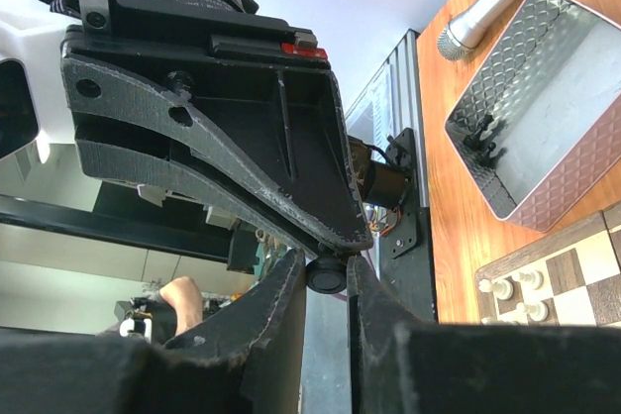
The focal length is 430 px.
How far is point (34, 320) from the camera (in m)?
3.67
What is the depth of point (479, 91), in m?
0.47
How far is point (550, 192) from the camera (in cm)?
35.2
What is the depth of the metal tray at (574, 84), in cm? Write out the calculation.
Physical size ≈ 19.3 cm
Opposite edges: (493, 211), (617, 25)
Size in the image = sqrt((617 - 493)^2 + (211 - 25)^2) = 224 px
Depth = focal length * physical size / size in the image = 430 * 19.3 / 224 = 37.0 cm
